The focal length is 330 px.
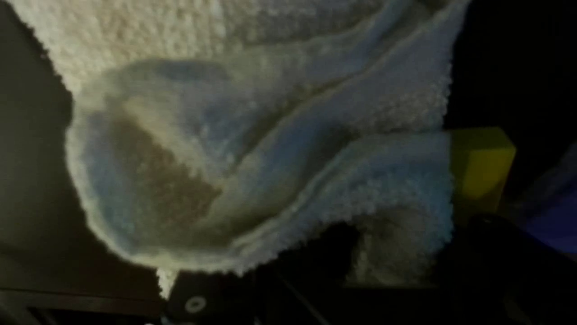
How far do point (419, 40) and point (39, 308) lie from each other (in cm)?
32.7

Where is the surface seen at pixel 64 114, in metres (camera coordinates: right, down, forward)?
(-0.094, -0.021, 0.138)

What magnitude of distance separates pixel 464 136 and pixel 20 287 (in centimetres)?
31.0

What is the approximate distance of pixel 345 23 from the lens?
99mm

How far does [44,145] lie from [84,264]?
0.100m

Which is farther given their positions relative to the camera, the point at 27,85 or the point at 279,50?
the point at 27,85

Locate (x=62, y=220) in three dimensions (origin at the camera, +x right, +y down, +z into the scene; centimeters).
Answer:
(-12.8, 3.2, 18.7)

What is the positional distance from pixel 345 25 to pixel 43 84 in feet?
0.387

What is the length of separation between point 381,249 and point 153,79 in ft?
0.307

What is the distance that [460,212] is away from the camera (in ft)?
0.459

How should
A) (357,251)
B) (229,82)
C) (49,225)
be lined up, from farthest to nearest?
(49,225) → (357,251) → (229,82)

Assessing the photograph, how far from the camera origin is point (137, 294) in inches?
9.17

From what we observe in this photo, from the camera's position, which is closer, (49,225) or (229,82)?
(229,82)

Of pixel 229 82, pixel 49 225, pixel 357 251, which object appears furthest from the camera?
pixel 49 225

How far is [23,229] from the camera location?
0.196 meters

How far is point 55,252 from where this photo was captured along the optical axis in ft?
0.687

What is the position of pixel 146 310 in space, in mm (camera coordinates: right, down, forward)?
(-106, 109, 246)

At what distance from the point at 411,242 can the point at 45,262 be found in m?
0.231

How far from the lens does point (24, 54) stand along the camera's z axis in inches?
4.82

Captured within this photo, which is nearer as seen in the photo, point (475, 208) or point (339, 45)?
point (339, 45)

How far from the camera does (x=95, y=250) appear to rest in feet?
0.666

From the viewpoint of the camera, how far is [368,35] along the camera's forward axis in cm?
9.8

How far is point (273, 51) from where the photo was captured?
9.6cm
